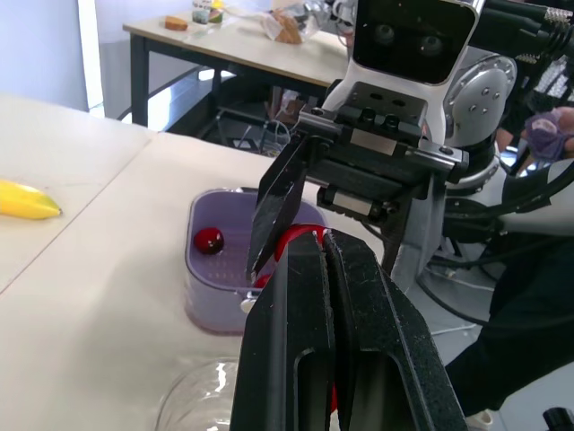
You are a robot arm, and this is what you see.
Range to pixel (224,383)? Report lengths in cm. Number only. 28.9
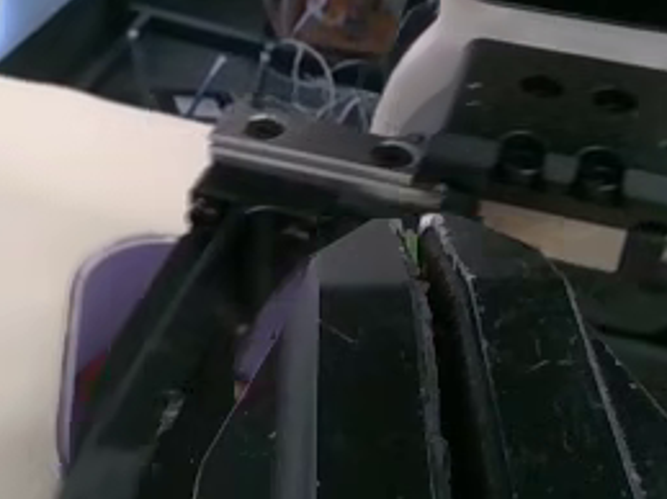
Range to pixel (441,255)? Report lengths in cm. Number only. 8.5
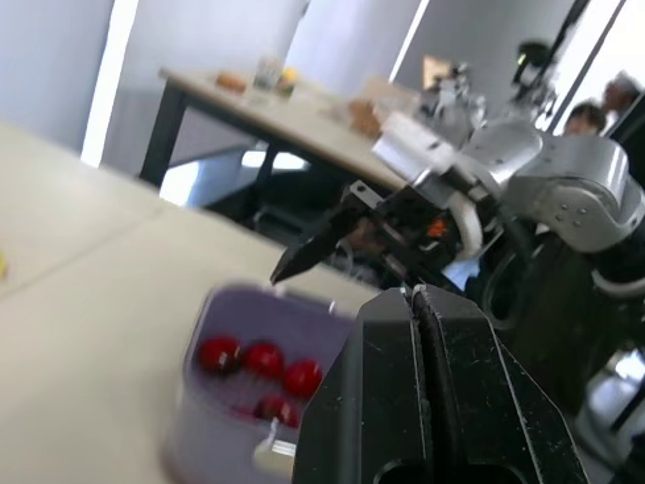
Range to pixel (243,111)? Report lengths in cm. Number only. 117.7
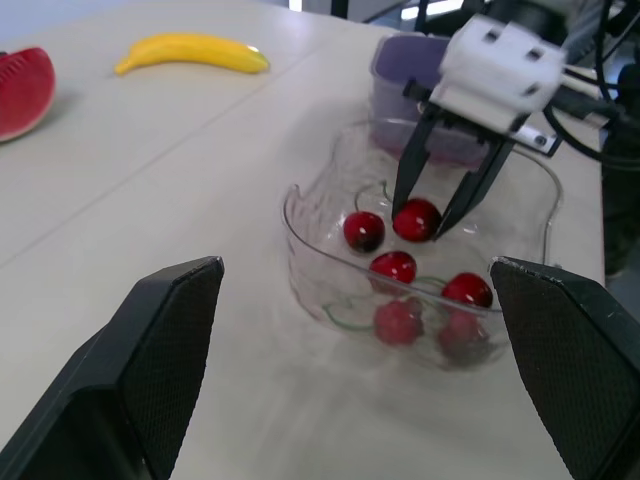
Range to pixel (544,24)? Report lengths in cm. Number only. 19.5
